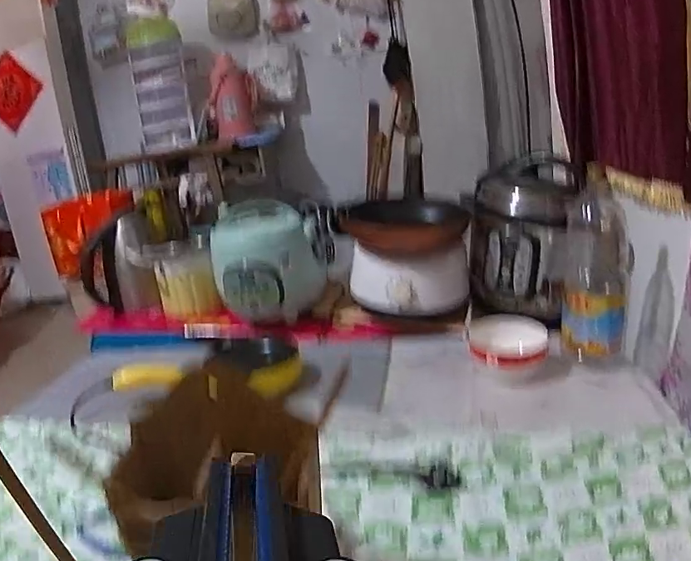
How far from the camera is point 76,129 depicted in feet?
7.293

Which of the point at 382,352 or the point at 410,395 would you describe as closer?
the point at 410,395

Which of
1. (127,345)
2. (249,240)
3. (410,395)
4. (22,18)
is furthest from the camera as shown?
(22,18)

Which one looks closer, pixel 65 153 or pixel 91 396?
pixel 91 396

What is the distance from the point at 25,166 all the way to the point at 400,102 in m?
1.873

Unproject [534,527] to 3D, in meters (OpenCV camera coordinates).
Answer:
(0.184, 0.217, 0.411)

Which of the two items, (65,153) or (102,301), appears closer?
(102,301)

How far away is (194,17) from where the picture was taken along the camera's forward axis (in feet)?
7.263

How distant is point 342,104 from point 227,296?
1.685 meters

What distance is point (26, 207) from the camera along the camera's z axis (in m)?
2.299

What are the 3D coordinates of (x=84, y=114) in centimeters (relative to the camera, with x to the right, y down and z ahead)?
(-129.8, -90.4, 230.6)

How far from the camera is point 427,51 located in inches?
81.47

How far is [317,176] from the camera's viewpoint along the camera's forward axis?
98.50 inches

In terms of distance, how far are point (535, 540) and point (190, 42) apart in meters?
2.510

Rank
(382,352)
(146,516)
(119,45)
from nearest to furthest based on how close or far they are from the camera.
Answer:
(146,516) → (382,352) → (119,45)

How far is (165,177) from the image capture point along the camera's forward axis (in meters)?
2.137

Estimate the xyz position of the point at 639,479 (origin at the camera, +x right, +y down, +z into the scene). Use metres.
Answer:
(0.323, 0.192, 0.449)

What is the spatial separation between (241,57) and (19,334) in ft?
5.764

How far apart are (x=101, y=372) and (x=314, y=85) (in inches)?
74.08

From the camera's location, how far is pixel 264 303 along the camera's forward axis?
3.037 feet

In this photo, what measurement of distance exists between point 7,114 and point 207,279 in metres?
1.953

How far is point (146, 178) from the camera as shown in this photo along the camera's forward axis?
2.209m

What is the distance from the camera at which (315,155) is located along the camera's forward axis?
8.084ft
